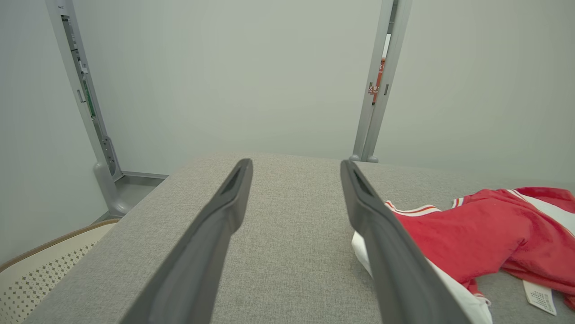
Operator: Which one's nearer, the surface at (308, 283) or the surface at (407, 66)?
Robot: The surface at (308, 283).
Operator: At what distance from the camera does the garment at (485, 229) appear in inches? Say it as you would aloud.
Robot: Ten inches.
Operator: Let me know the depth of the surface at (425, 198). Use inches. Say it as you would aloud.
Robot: Fourteen inches.
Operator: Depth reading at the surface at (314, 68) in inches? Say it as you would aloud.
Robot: Twenty-seven inches.
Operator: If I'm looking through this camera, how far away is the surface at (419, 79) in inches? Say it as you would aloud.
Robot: Twenty-seven inches.
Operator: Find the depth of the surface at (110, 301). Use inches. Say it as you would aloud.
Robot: Eight inches.
